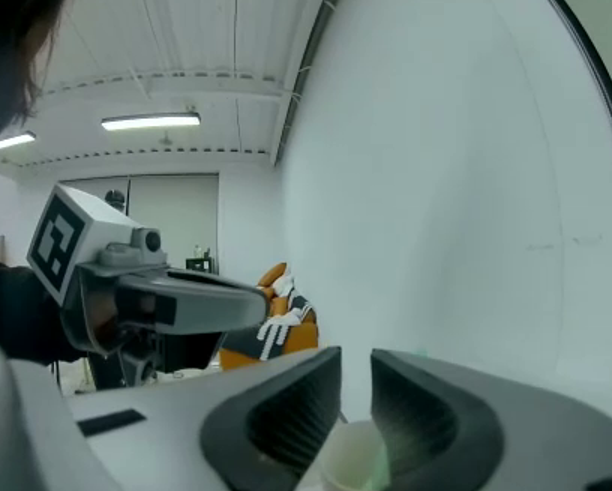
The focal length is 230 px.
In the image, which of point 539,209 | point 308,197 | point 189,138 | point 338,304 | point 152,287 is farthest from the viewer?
point 189,138

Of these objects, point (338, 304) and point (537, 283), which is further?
point (338, 304)

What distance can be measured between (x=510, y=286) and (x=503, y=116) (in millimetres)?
304

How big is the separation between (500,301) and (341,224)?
0.843 metres

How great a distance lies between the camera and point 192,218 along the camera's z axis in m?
3.844

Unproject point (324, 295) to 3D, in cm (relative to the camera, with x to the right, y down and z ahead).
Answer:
(11.4, 31.8, 144.0)

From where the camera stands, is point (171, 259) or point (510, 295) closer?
point (510, 295)

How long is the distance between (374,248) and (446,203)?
1.215 ft

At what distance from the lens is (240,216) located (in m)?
3.814

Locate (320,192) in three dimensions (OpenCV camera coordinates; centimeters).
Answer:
(8.6, -34.3, 146.6)

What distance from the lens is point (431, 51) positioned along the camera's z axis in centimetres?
41.0

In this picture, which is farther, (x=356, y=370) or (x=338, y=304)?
(x=338, y=304)

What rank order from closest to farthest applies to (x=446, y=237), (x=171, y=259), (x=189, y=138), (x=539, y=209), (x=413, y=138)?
1. (x=539, y=209)
2. (x=446, y=237)
3. (x=413, y=138)
4. (x=189, y=138)
5. (x=171, y=259)

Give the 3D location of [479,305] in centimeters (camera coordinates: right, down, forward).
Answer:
(32.6, 12.0, 34.5)

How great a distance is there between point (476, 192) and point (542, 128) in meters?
0.167

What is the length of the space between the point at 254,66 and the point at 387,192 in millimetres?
2183

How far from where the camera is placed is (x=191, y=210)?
385.8 cm

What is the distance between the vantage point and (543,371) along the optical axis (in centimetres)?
20.3

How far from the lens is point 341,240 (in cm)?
110.6

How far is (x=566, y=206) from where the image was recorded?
18.2 centimetres

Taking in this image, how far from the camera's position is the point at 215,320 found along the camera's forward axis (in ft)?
0.509

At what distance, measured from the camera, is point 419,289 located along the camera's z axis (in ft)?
1.742

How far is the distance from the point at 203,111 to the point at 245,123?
0.584 m
